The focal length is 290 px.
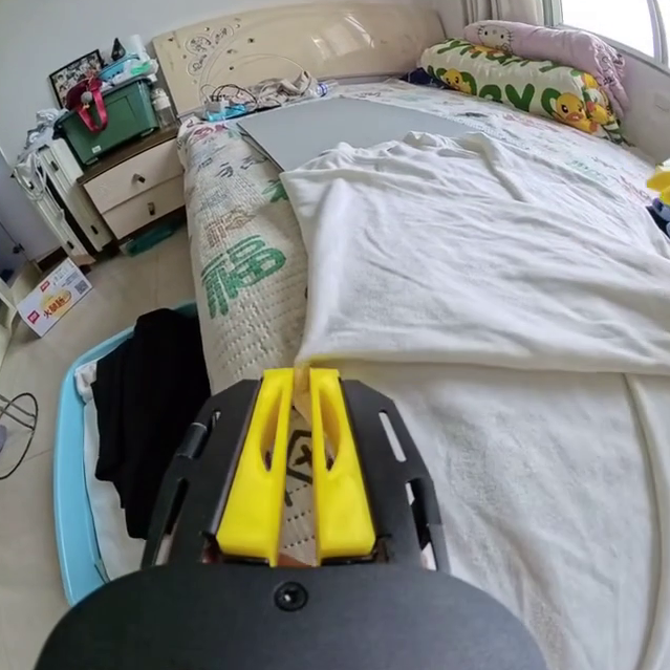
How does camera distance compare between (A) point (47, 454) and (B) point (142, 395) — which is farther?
(A) point (47, 454)

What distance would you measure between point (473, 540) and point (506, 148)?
2.084 feet

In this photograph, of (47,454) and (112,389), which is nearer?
(112,389)

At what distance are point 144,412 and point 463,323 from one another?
54.8 centimetres

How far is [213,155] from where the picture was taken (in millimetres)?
792

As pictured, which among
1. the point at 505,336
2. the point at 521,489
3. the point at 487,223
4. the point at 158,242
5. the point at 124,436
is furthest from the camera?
the point at 158,242

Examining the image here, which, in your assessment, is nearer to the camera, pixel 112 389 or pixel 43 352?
pixel 112 389

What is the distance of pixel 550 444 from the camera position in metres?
0.16

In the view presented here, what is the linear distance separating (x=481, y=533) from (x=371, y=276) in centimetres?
22.1

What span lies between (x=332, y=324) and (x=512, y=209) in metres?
0.30

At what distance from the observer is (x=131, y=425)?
1.500 ft

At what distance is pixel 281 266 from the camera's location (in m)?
0.33

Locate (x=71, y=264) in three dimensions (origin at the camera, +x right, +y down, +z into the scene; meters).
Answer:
(-1.620, -0.496, 1.350)

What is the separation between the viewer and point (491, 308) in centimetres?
23.0

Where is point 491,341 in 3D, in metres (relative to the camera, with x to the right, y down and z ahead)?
(0.119, 0.003, 0.208)

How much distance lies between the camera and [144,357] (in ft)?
1.80

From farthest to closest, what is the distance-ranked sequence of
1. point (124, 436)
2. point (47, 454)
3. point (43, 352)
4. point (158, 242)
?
point (158, 242)
point (43, 352)
point (47, 454)
point (124, 436)

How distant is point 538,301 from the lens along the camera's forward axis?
0.23 metres

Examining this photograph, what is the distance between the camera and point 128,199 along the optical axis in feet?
4.65

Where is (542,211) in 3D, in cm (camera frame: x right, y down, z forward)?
(27.7, -16.7, 32.4)

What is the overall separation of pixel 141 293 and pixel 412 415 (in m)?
1.64

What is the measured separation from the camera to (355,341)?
0.22 meters

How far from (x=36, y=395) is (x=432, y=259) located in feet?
6.00
